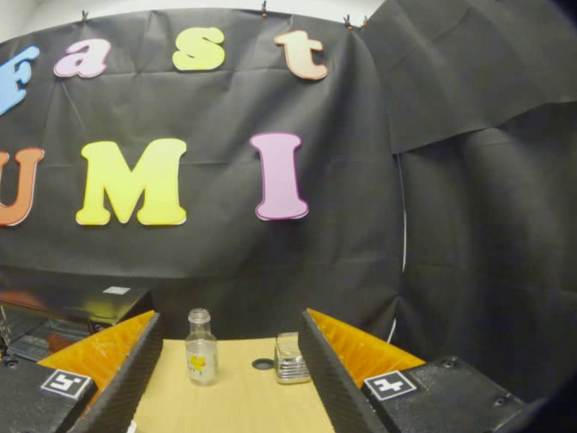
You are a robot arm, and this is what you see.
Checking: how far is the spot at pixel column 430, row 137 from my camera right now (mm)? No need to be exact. 720
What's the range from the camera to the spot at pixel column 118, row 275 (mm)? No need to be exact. 679
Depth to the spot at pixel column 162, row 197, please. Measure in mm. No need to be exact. 742
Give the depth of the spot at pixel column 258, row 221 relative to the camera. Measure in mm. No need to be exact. 797
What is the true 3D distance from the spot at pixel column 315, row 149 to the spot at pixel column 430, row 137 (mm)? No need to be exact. 374
